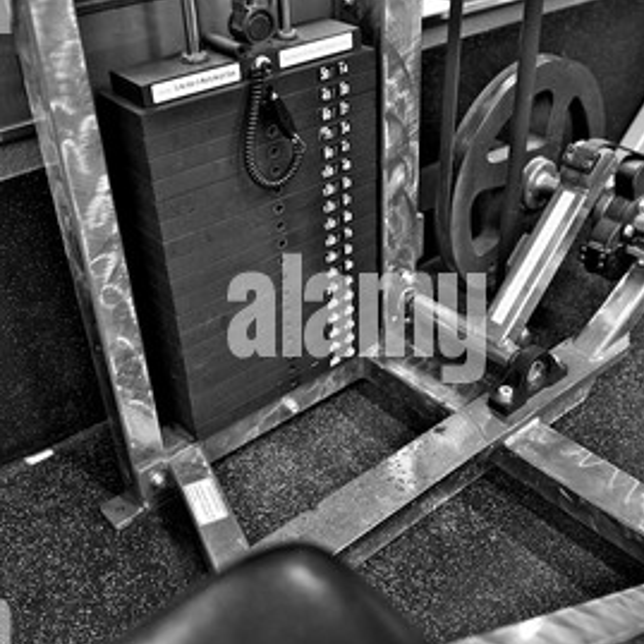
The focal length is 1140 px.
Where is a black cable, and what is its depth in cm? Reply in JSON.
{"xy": [252, 132], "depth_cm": 127.6}
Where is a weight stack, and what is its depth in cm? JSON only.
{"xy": [242, 231], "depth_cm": 134.4}
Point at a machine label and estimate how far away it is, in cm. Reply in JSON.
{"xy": [195, 82], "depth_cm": 121.7}
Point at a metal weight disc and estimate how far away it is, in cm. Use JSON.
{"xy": [491, 149], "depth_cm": 158.9}
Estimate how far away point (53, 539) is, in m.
1.399
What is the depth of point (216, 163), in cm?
127.5
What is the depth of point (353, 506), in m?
1.348
